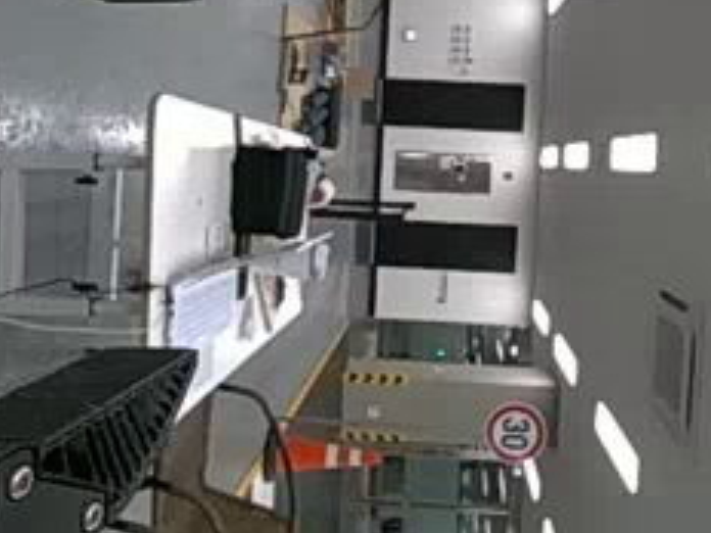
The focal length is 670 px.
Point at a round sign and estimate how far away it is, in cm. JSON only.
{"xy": [513, 430], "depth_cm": 508.1}
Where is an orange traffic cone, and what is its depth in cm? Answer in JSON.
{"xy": [314, 454], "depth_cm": 465.5}
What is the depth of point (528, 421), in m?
5.10
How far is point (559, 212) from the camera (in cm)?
800.6
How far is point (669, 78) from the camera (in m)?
4.53
